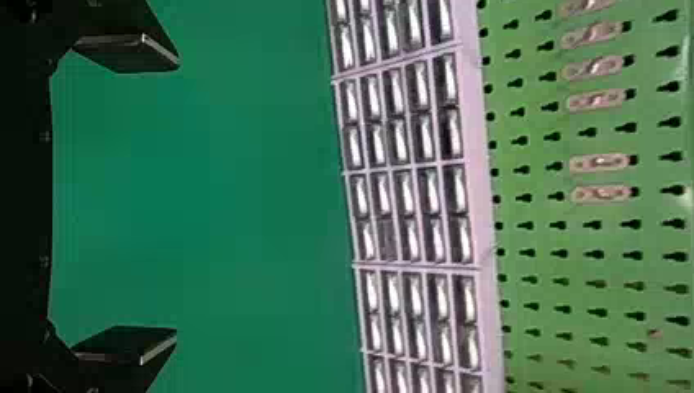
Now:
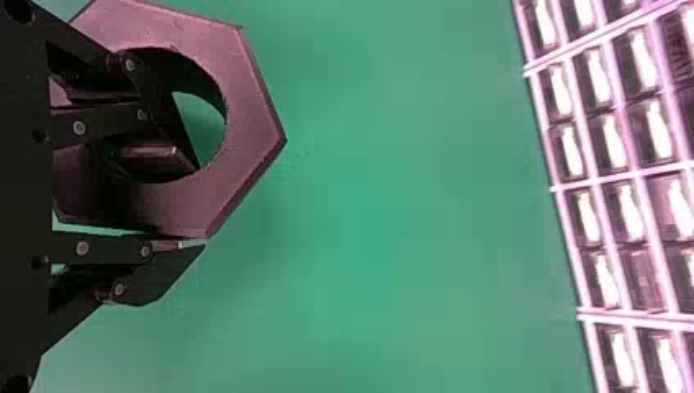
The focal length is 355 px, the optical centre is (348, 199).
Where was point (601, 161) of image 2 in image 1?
[371, 157]
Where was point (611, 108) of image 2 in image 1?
[379, 121]
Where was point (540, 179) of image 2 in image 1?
[333, 165]
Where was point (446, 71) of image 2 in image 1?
[259, 76]
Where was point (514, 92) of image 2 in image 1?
[320, 97]
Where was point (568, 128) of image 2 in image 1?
[354, 130]
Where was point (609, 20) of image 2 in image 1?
[383, 57]
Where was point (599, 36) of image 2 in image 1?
[377, 67]
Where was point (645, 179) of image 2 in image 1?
[393, 172]
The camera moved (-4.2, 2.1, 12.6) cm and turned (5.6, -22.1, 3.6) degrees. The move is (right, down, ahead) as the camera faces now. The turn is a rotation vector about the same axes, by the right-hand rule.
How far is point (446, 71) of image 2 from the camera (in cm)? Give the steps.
Match in image 1: (259, 76)
Lens distortion: small
Corrected for the turn = (259, 76) rotated by (-5.6, 22.1, -3.6) degrees = (392, 118)
Parallax in x = 392 - 446 = -54 px
Pixels from centre = 392 - 348 = 44 px
Depth = (focal length * move right - pixels from centre * move ahead) / parallax = (355 * (-4.2) - 44 * 12.6) / (-54) = (-1491 - 554.4) / (-54) = -2045.4 / (-54) = 37.9 cm
